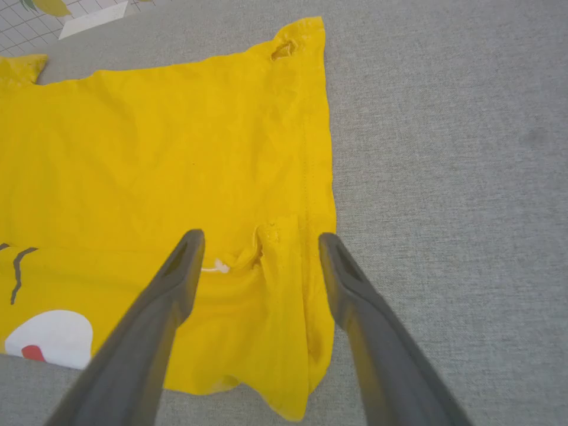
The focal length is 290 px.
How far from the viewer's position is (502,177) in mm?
173

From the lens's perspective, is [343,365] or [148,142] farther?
[148,142]

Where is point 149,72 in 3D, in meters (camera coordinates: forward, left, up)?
(0.242, 0.117, 0.124)

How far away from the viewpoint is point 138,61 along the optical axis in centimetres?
26.8

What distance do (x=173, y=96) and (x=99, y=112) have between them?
74 millimetres

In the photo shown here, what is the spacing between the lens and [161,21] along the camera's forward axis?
29.5 cm

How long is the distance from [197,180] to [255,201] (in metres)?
0.046

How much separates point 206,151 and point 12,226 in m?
0.175

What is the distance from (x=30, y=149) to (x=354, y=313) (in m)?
0.310

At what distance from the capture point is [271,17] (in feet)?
0.852

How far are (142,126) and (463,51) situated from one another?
23.9 centimetres

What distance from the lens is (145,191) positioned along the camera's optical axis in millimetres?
202

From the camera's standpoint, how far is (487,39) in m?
0.210

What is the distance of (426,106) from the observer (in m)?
0.195

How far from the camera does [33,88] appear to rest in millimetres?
273

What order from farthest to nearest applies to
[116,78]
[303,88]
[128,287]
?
[116,78]
[303,88]
[128,287]

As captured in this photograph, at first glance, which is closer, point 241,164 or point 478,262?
point 478,262

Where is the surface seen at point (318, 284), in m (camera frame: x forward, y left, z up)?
(0.164, -0.019, -0.039)

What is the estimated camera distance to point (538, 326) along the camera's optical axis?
0.149m

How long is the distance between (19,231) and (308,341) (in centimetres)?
23.6

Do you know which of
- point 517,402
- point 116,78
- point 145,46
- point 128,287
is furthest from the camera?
point 145,46

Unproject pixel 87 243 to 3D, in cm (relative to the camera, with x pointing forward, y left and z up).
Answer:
(19.5, 14.2, -2.2)

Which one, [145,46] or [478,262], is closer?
[478,262]
